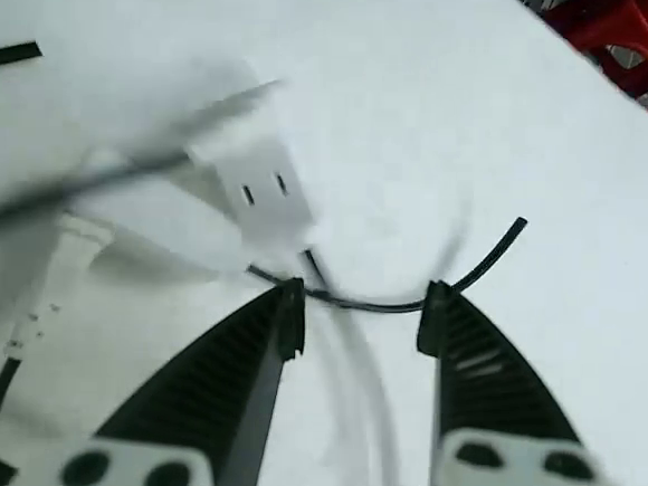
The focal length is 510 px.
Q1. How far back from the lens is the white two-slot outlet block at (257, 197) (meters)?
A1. 0.189 m, roughly.

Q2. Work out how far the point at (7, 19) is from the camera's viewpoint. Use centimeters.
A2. Roughly 16.7 cm from the viewpoint.

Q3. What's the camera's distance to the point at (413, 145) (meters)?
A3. Approximately 0.220 m.

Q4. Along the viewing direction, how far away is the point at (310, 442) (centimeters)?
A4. Estimated at 18.0 cm.

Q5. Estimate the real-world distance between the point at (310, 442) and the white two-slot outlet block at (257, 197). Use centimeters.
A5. Just about 9.0 cm.

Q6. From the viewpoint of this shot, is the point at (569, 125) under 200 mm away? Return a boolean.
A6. false

